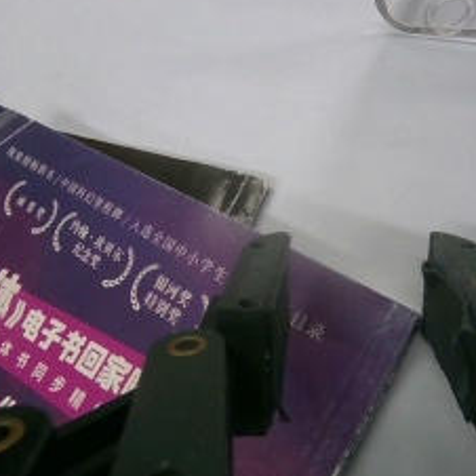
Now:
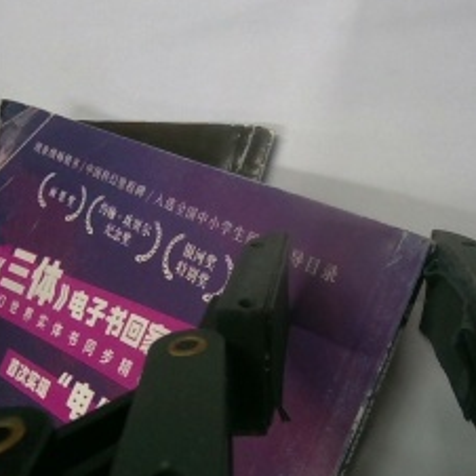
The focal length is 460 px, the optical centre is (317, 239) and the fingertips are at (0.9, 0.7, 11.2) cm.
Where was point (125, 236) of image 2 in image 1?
[94, 259]
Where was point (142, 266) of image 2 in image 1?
[108, 292]
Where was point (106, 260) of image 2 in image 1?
[70, 280]
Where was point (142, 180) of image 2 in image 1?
[120, 202]
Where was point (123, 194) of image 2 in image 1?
[98, 215]
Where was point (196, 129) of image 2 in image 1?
[187, 166]
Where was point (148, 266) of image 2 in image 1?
[115, 293]
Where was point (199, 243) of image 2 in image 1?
[173, 276]
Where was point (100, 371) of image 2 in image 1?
[47, 400]
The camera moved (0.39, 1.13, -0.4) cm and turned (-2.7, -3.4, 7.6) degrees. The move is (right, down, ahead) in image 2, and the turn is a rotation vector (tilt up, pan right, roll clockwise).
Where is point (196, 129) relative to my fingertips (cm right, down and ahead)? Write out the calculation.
Match in image 1: (187, 166)
Lens distortion: small
Without the rotation = (187, 166) rotated by (2.7, 3.4, -7.6) degrees = (205, 161)
Parallax in y = 161 - 129 = 32 px
Pixels from centre = 161 - 239 = -78 px
Depth = (focal length * move down - pixels from centre * move ahead) / parallax = (460 * 1.13 - (-78) * (-0.4)) / 32 = (519.8 - 31.2) / 32 = 488.6 / 32 = 15.3 cm
Right of the camera = (x - centre x) * depth / focal length = (196 - 317) * 15.3 / 460 = -4.0 cm
Down from the camera = (y - centre y) * depth / focal length = (129 - 239) * 15.3 / 460 = -3.7 cm
From the fingertips = (right, down, depth) - fingertips = (-4.0, -3.7, 15.3) - (0.9, 0.7, 11.2) = (-4.9, -4.4, 4.1) cm
Would closing now pinch that exact spot? no
